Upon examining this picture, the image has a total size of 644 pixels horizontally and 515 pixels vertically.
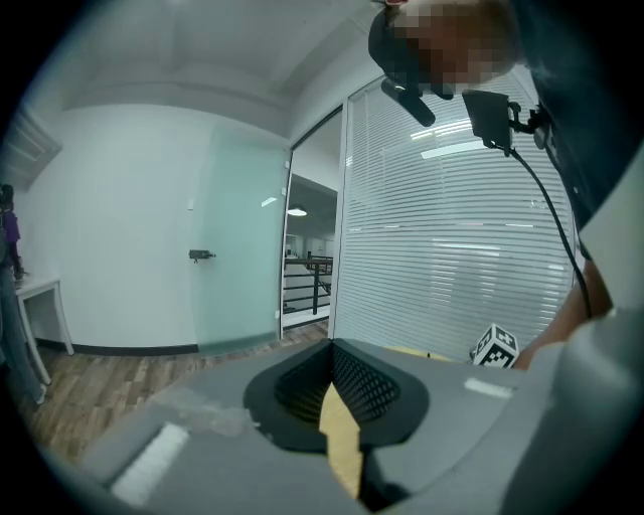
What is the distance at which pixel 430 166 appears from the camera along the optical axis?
1.811 feet

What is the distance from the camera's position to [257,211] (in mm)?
1448

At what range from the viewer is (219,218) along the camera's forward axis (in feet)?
4.038

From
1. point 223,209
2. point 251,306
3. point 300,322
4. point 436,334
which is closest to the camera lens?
point 436,334

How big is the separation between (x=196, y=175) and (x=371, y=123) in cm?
152.7

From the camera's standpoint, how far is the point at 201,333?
116.1cm

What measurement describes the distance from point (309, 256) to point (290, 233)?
45.5cm

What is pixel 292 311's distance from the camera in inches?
86.80

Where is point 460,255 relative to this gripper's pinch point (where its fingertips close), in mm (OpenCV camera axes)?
(507, -75, 376)

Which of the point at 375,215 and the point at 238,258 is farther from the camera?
the point at 238,258

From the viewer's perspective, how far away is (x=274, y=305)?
1673mm

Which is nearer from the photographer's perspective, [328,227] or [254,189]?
[254,189]

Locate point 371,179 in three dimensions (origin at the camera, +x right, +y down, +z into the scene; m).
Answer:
(0.244, -0.462, 0.778)

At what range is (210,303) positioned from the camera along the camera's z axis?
1.228 m

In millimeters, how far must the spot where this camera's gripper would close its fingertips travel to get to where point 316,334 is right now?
2160

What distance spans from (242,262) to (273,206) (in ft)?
2.212

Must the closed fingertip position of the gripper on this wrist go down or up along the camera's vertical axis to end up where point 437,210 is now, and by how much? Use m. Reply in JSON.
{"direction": "up", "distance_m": 0.270}

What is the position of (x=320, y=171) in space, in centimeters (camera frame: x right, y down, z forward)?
(-11.8, -134.0, 206.5)

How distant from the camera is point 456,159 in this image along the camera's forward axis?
462mm

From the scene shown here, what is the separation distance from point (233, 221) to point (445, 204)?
1621 millimetres

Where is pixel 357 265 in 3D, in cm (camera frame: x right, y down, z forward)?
(16.5, 2.0, 84.5)

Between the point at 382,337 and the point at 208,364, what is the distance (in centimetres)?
157.5

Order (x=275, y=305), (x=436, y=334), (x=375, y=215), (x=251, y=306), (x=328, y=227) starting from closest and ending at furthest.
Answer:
(x=436, y=334)
(x=375, y=215)
(x=251, y=306)
(x=275, y=305)
(x=328, y=227)

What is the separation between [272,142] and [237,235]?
3.783 feet

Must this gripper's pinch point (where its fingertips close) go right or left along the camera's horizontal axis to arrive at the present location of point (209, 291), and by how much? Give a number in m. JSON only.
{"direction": "left", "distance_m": 1.135}

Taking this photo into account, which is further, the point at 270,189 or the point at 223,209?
the point at 270,189

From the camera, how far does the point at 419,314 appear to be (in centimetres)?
60.0
